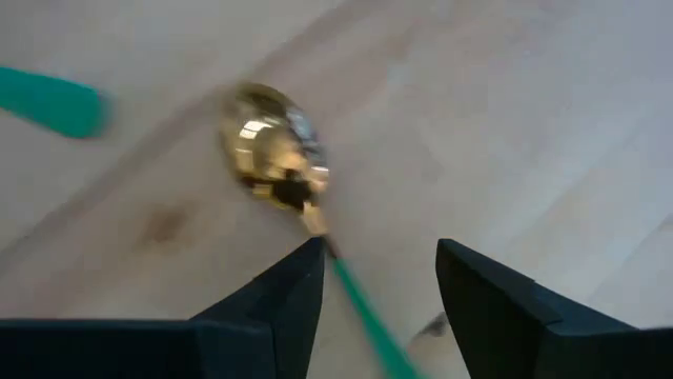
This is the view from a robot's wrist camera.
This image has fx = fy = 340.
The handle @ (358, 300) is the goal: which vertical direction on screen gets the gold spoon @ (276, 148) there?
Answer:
Down
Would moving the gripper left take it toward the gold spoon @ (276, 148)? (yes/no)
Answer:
Yes
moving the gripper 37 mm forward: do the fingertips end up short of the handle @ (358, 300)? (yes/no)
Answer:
No
